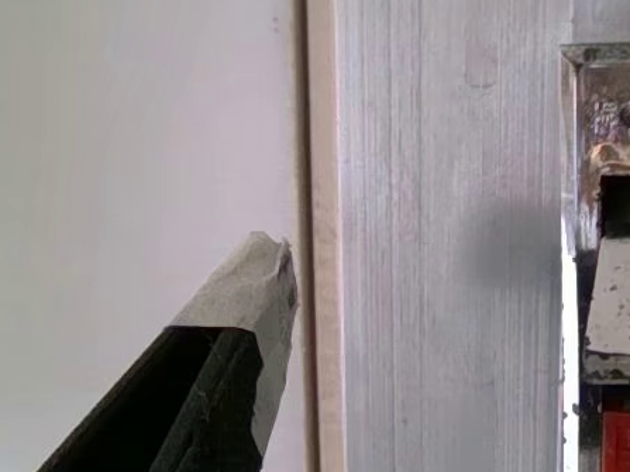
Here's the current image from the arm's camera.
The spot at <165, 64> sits 41.6 cm from the camera.
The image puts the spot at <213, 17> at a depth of 40.5 cm.
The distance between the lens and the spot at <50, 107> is 44.1 cm.
